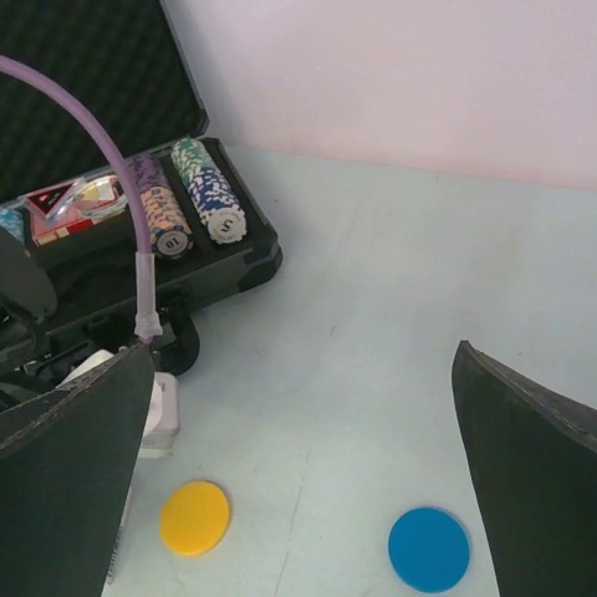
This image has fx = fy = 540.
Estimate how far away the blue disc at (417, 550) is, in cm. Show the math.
Physical size ≈ 5.0 cm
Endpoints: (388, 550), (469, 550)
Apparent size = 469 - 388 = 81 px
Distance from the camera = focal length · physical size / apparent size = 540 · 5.0 / 81 = 33.3 cm
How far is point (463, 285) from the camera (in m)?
0.475
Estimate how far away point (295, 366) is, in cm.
44.6
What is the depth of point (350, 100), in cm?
58.0
